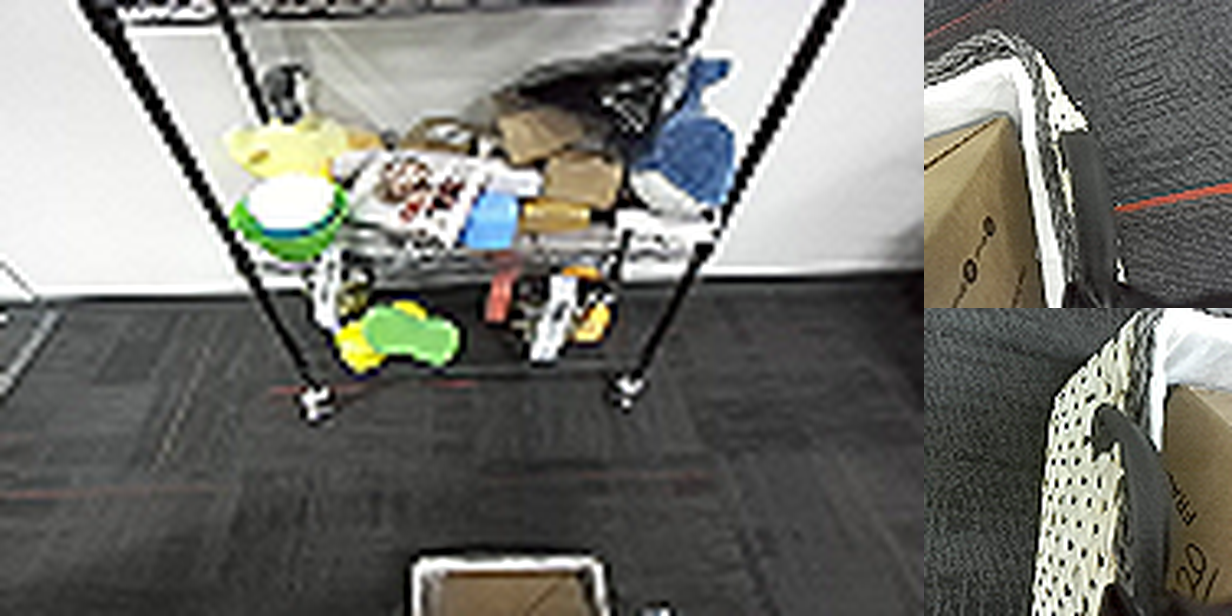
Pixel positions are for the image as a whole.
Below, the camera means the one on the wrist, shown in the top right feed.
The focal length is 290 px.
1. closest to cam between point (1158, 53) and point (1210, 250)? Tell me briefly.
I'd say point (1210, 250).
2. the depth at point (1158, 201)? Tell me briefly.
Its depth is about 303 mm.
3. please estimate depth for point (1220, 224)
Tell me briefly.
285 mm.
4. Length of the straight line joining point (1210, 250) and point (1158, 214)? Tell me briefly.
Best guess: 56 mm.
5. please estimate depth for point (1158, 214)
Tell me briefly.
Approximately 301 mm.
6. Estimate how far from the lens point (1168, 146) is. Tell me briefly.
It's roughly 312 mm from the lens.
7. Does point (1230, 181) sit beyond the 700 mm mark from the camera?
no
